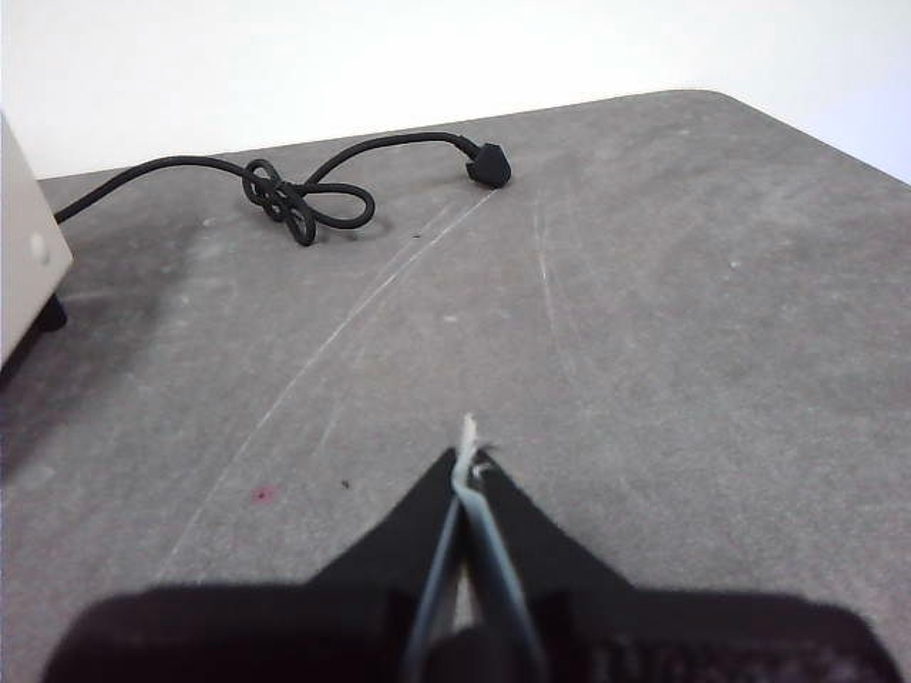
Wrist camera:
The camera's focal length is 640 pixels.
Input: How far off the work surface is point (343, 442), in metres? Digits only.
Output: 0.000
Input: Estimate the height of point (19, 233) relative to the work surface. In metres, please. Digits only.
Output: 0.073
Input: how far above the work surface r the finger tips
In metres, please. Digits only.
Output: 0.114
